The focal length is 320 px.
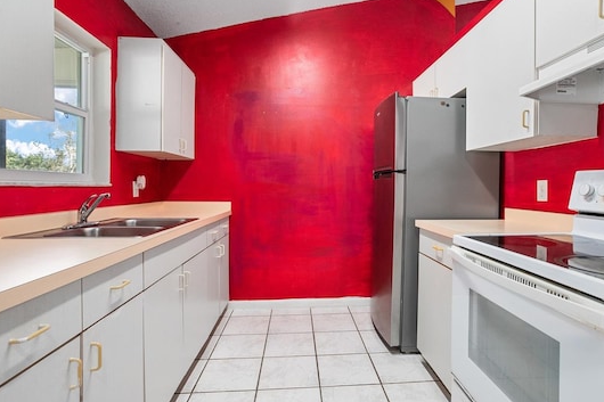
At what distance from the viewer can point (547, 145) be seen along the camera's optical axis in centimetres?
161

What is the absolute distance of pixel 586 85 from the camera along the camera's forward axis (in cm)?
120

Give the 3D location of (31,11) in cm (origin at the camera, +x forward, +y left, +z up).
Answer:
(111, 90, 64)

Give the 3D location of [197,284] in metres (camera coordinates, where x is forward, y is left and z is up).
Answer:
(2.05, 0.64, -0.51)

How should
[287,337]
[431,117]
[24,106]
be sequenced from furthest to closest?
[287,337]
[431,117]
[24,106]

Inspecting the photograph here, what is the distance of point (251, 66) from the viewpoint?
292cm

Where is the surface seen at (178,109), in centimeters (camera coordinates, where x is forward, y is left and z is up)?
(256, 96, 72)

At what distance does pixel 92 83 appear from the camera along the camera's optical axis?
2.23 m

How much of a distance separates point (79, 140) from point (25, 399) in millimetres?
1790

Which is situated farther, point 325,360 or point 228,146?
point 228,146

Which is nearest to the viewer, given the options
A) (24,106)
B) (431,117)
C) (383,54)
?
(24,106)

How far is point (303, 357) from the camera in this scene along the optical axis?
7.07 ft

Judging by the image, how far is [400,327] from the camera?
2.11 m

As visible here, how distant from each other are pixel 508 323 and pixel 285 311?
7.27ft

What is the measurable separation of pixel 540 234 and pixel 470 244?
0.45 meters

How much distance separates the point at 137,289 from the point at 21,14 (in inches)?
39.6

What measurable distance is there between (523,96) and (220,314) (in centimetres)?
252

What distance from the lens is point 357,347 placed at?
7.40ft

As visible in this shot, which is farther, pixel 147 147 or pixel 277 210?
pixel 277 210

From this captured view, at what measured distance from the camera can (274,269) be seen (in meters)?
3.00

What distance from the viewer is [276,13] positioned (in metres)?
2.81

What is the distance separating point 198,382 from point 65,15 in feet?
7.14

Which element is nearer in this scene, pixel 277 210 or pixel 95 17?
pixel 95 17
